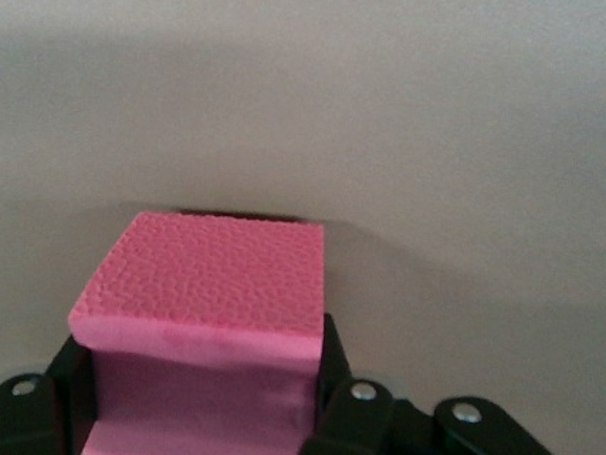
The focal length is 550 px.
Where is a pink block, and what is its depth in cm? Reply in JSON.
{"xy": [199, 316], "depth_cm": 13.3}
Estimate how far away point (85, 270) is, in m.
0.207
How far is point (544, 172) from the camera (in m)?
0.170
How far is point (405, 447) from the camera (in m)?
0.104
